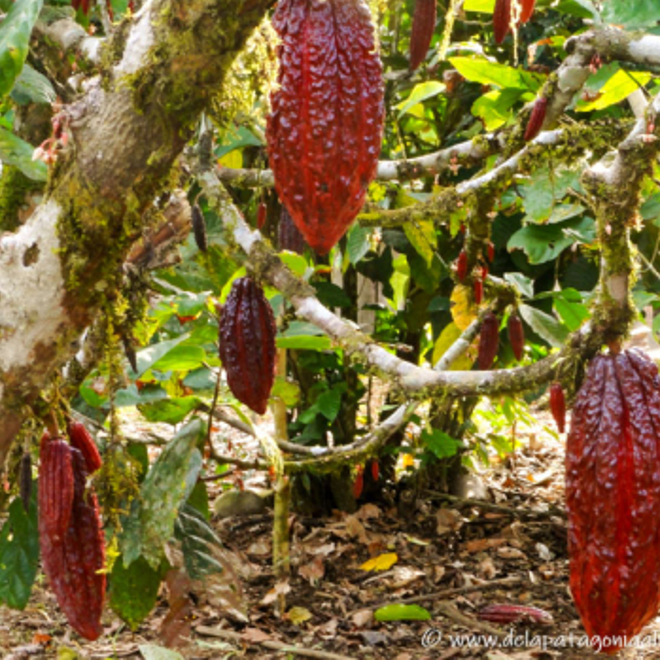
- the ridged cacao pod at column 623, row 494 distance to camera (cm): 90.8
